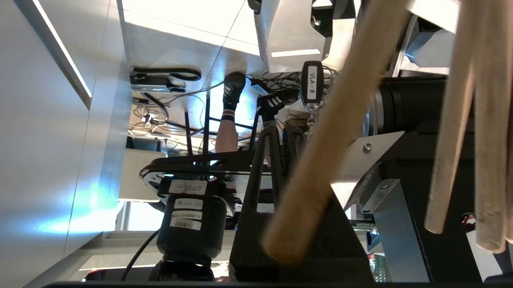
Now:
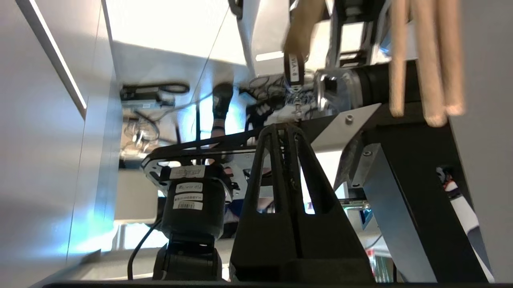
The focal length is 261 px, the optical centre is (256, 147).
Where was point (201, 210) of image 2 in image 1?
[199, 230]
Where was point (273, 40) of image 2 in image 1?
[291, 38]
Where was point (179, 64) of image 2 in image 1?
[192, 50]
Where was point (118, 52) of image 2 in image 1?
[129, 33]
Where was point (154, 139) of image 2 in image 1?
[163, 121]
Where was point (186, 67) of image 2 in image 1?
[199, 53]
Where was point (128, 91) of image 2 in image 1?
[139, 73]
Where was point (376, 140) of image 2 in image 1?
[395, 174]
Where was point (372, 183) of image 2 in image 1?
[385, 213]
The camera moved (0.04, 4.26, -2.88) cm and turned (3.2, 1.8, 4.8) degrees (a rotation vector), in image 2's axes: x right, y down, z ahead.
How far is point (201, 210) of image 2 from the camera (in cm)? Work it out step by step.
In image 1: (199, 230)
Lens distortion: small
Without the rotation = (199, 230) rotated by (-3.2, -1.8, -4.8) degrees = (197, 252)
Shift in y = 252 − 210 = 42 px
Pixels from centre = 252 − 147 = 105 px
Depth = (focal length × move down − pixels from centre × move ahead) / shift = (261 × 4.26 − 105 × (-2.88)) / 42 = (1111.86 − (-302.4)) / 42 = 1414.26 / 42 = 33.7 cm
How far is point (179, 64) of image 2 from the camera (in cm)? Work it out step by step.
In image 1: (192, 50)
Lens distortion: small
Without the rotation = (192, 50) rotated by (-3.2, -1.8, -4.8) degrees = (177, 71)
Shift in y = 71 − 64 = 7 px, too small to triangulate
Estimated depth ≈ 116.8 cm
